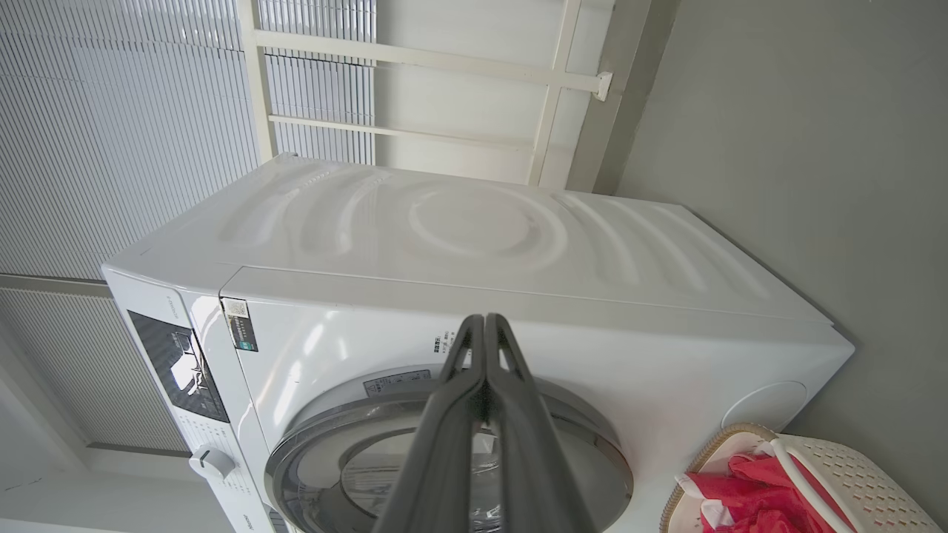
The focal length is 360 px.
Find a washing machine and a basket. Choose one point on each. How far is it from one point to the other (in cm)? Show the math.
Washing machine: pixel (298, 295), depth ≈ 35.0 cm
Basket: pixel (840, 465), depth ≈ 30.5 cm
Gap across the image ≈ 51.9 cm
Depth gap = 35.0 − 30.5 = 4.5 cm
Straight-line distance = √(gap across the image² + depth gap²) = √(51.9² + 4.5²) = 52.1 cm
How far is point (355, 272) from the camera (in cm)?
37.8
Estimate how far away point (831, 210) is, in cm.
43.2
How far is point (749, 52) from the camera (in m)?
0.59
